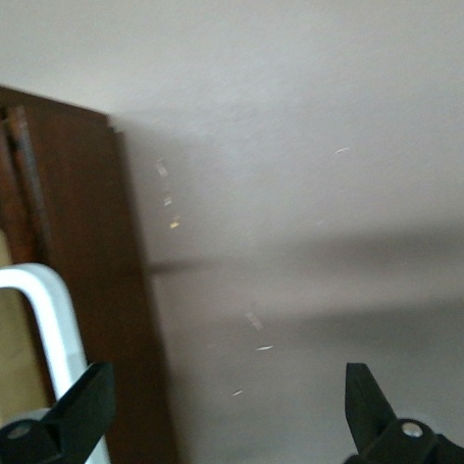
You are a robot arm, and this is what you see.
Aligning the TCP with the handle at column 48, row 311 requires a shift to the left.
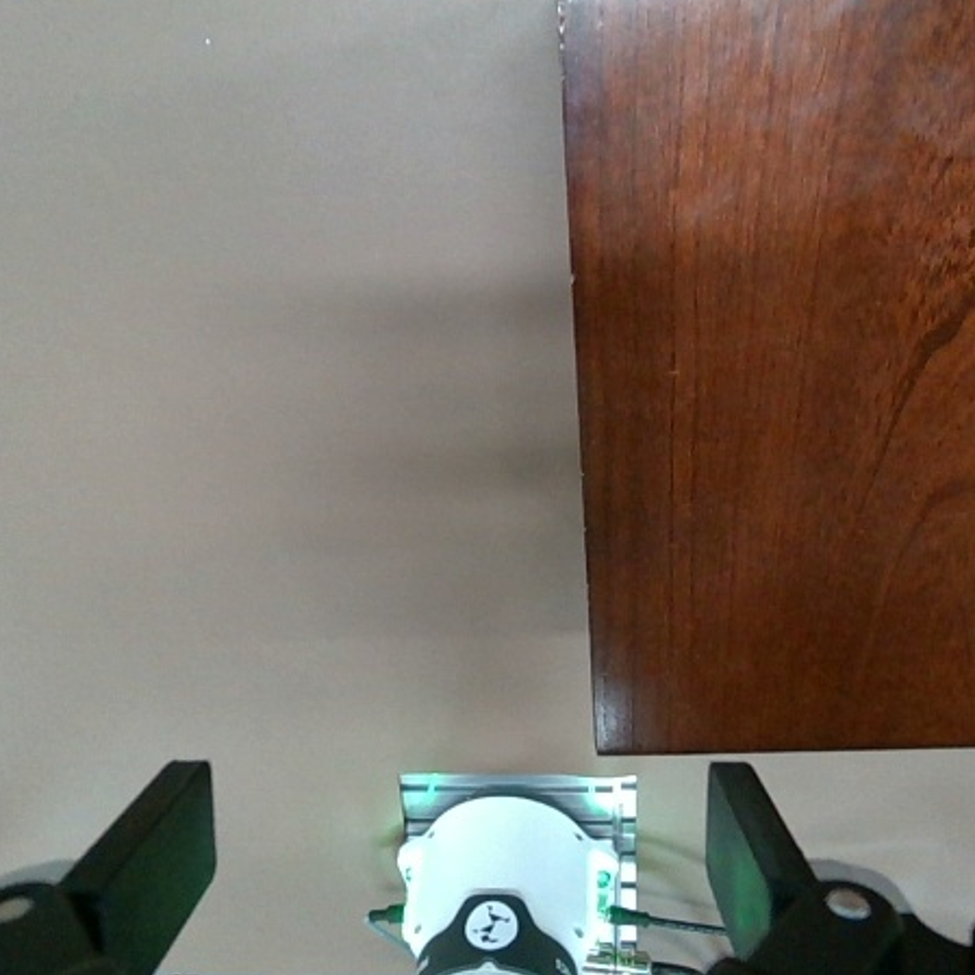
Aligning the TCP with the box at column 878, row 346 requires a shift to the right.
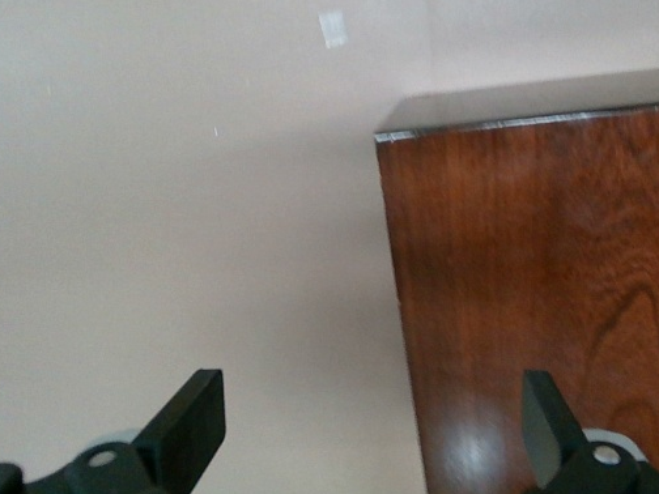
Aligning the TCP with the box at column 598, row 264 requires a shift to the right.
